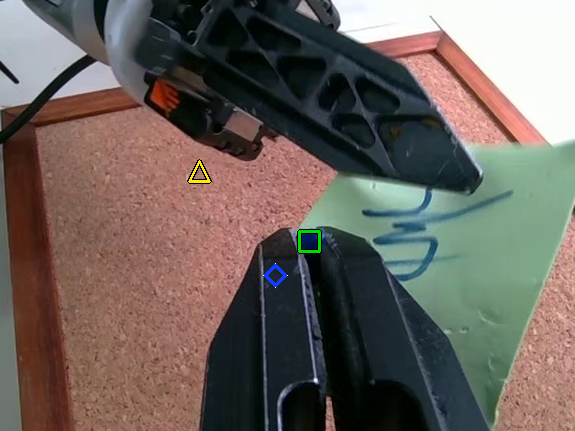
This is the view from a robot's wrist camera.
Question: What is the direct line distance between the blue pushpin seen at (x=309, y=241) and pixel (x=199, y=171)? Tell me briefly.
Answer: 173 millimetres or so.

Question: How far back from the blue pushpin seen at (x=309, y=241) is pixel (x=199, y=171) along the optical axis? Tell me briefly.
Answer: Roughly 163 millimetres.

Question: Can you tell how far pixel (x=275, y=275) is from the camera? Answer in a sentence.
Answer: That's 75 millimetres.

